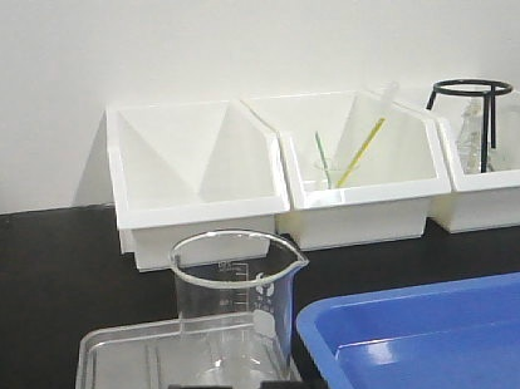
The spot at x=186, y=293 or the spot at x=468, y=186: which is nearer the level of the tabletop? the spot at x=468, y=186
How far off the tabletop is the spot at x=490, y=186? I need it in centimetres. 5.5 cm
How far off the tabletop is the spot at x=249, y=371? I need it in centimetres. 3.1 cm
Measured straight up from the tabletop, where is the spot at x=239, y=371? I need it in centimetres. 3.2 cm
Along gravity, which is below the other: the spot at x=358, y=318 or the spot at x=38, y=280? the spot at x=38, y=280
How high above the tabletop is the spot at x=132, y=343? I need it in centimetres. 0.0 cm
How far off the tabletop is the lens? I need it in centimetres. 25.2 cm
